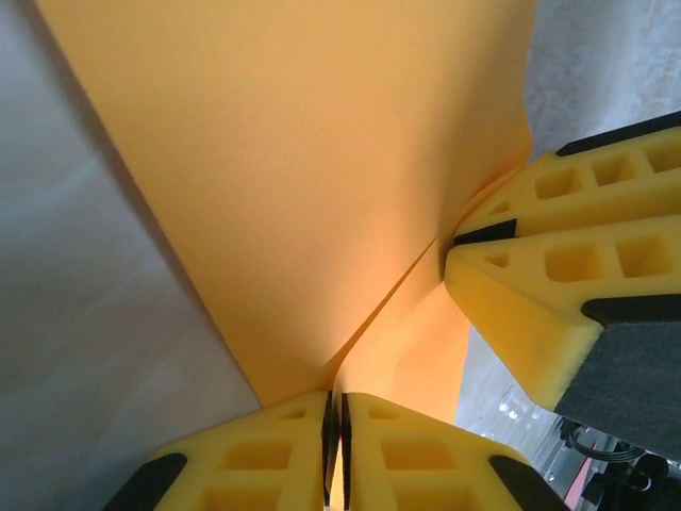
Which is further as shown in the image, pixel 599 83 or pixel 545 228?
pixel 599 83

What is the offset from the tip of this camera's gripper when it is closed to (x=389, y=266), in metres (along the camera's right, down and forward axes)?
(0.012, -0.033, 0.001)

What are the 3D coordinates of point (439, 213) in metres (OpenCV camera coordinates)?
(0.026, -0.011, 0.103)

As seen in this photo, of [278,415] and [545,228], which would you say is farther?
[545,228]

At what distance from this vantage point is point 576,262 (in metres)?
0.09

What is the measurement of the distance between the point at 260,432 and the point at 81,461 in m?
0.03

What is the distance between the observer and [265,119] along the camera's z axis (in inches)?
2.40

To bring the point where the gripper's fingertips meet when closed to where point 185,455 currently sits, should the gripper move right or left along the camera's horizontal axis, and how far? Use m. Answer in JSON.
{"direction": "left", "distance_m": 0.023}

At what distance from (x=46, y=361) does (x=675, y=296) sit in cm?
9.5

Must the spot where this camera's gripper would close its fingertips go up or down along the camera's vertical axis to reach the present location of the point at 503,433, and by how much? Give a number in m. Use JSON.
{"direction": "down", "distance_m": 0.058}

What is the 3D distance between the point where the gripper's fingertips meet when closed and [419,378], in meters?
0.04

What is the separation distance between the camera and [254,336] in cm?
7.4

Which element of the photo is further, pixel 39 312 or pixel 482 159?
pixel 482 159

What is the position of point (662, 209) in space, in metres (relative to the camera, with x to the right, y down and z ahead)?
(0.071, -0.011, 0.089)

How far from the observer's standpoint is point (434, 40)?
3.19 inches

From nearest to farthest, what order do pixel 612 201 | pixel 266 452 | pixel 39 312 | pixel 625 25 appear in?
pixel 39 312 < pixel 266 452 < pixel 612 201 < pixel 625 25

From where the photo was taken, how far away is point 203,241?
0.198 ft

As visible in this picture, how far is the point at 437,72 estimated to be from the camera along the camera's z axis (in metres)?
0.09

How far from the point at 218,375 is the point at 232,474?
0.056 feet

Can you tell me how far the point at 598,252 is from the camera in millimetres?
83

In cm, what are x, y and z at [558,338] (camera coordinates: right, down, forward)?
(4.3, 1.5, 8.0)

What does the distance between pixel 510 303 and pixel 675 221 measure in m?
0.03

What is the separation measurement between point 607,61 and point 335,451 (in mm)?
160

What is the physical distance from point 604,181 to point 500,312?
0.04 m

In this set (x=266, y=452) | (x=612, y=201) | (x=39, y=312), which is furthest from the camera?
(x=612, y=201)

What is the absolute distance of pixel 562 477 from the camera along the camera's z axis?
1.368ft

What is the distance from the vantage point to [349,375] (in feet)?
0.32
